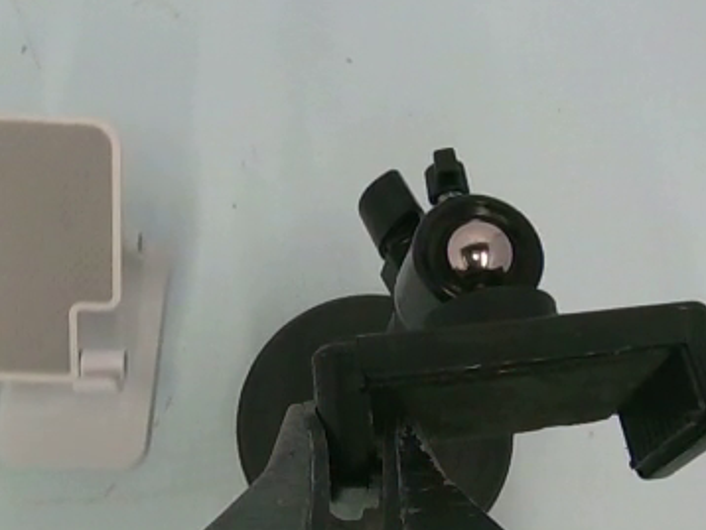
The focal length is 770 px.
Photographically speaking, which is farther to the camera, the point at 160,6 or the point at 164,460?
the point at 160,6

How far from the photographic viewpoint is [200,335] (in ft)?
1.190

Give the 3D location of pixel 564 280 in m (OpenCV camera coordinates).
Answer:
(0.108, 0.008, 0.390)

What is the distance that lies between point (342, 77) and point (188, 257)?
0.452ft

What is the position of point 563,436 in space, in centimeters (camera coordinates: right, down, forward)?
(9.8, 8.0, 35.2)

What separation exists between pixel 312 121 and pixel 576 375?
31.8cm

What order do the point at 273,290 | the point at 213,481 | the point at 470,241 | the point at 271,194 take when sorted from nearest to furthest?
the point at 470,241
the point at 213,481
the point at 273,290
the point at 271,194

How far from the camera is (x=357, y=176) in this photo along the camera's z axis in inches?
16.19

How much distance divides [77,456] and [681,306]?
274mm

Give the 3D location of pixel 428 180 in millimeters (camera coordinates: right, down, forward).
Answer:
(17, -18, 171)

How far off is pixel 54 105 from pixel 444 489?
0.378m

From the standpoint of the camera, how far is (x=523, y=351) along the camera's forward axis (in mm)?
125

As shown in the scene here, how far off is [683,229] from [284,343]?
23.2 centimetres

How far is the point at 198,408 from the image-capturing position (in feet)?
1.135

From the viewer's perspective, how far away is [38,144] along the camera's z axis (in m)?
0.270

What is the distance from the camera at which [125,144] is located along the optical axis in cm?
41.0

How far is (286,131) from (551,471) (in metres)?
0.222

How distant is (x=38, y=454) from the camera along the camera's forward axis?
326 mm

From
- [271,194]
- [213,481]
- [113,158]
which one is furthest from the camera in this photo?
[271,194]

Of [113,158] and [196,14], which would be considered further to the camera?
[196,14]

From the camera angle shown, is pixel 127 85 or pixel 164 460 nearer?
pixel 164 460

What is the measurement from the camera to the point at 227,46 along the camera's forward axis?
1.461ft

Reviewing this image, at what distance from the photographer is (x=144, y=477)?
330mm
